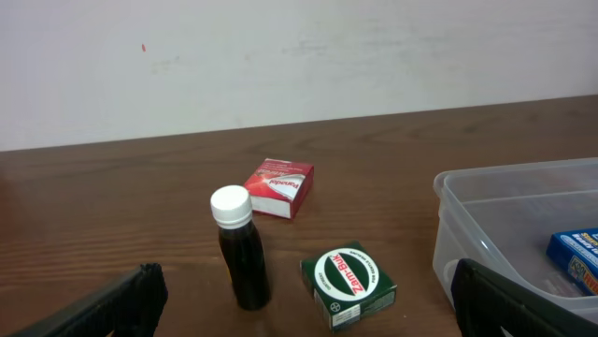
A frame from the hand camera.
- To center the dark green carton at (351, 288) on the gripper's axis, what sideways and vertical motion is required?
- Right by 42 mm; down by 127 mm.
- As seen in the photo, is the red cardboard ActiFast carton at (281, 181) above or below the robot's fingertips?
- Above.
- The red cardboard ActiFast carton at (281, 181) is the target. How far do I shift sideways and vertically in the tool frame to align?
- Left by 25 mm; down by 108 mm.
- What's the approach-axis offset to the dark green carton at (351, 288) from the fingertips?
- About 111 mm.
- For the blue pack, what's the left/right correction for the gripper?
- Right by 235 mm.
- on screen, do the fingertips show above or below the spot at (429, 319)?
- Above.
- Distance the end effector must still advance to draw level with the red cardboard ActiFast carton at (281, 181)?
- About 262 mm.
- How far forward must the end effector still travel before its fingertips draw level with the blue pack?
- About 133 mm.
